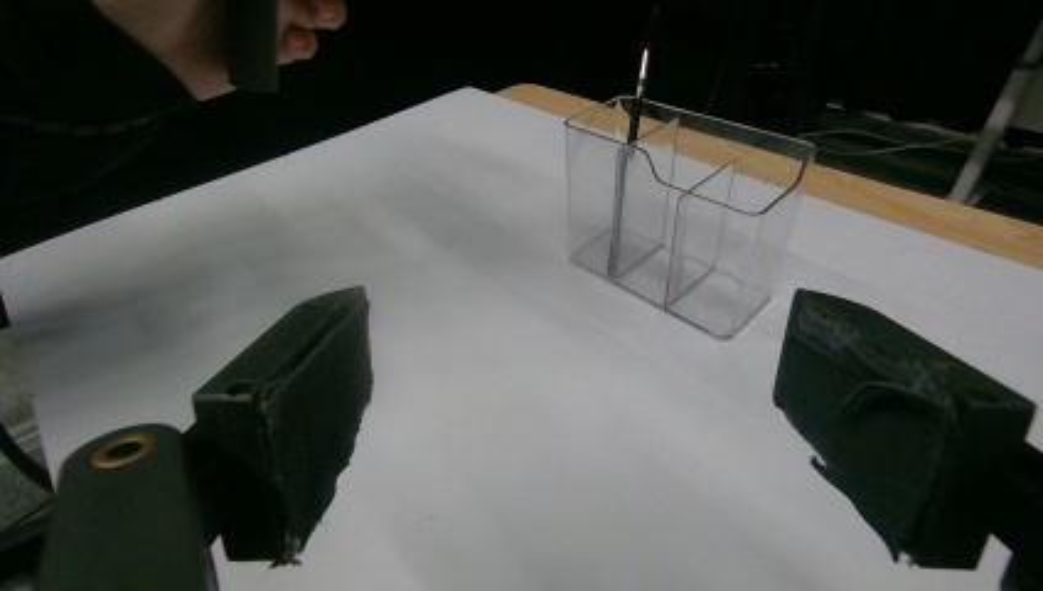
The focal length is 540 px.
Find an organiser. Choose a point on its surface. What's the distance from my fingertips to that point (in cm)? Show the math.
Where the fingertips would meet: at (562, 326), depth: about 11.2 cm
Organiser: at (682, 193), depth: about 27.7 cm
Forward = object depth - fingertip depth = 27.7 - 11.2 = 16.5 cm
Right of the fingertips: about 7.5 cm
Down from the fingertips: about -5.9 cm
Distance = sqrt(forward^2 + right^2 + down^2) = sqrt(16.5^2 + 7.5^2 + (-5.9)^2) = 19.1 cm
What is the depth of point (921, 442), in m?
0.066
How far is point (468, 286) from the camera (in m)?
0.367
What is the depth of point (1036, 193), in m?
1.523
